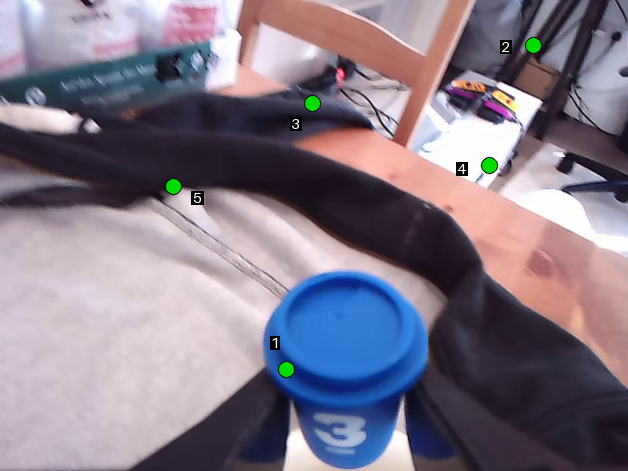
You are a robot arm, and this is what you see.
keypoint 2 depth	212 cm
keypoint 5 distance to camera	35 cm
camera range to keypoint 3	48 cm
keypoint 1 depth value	10 cm
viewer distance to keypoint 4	125 cm
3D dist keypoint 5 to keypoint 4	105 cm
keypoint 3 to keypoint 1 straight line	41 cm
